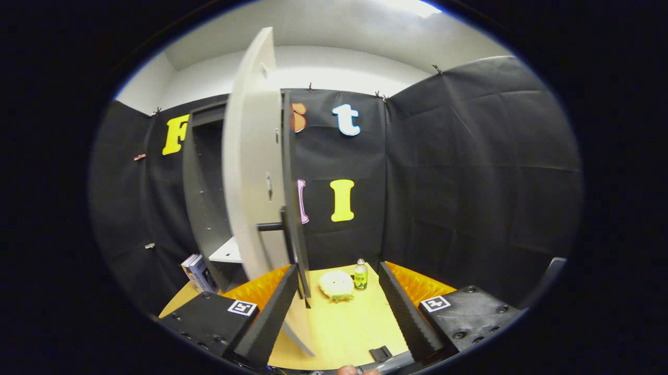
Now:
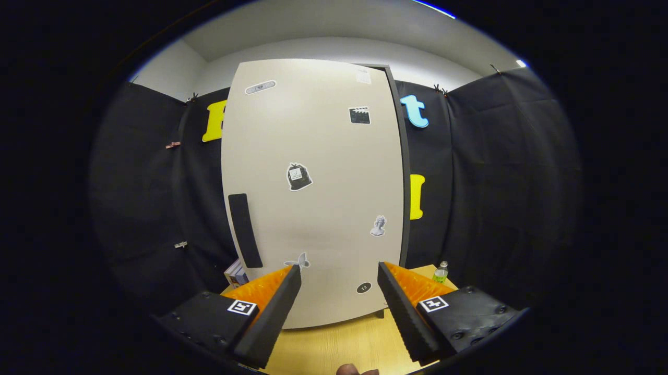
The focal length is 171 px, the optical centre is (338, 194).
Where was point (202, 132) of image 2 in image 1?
[162, 146]
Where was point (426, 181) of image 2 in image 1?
[356, 185]
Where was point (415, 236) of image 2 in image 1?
[348, 236]
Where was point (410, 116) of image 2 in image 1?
[341, 125]
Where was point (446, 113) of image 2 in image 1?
[383, 118]
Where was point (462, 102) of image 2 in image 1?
[399, 107]
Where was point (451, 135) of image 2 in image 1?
[386, 140]
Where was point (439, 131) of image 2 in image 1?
[373, 137]
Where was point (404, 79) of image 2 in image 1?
[342, 89]
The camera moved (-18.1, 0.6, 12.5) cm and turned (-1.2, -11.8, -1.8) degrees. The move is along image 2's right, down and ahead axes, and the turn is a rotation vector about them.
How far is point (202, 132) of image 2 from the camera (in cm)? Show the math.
Match in image 1: (162, 146)
Lens distortion: too large to triangulate
Depth ~ 68.5 cm
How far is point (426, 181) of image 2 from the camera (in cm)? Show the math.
Match in image 1: (356, 185)
Lens distortion: too large to triangulate
Depth ~ 89.5 cm
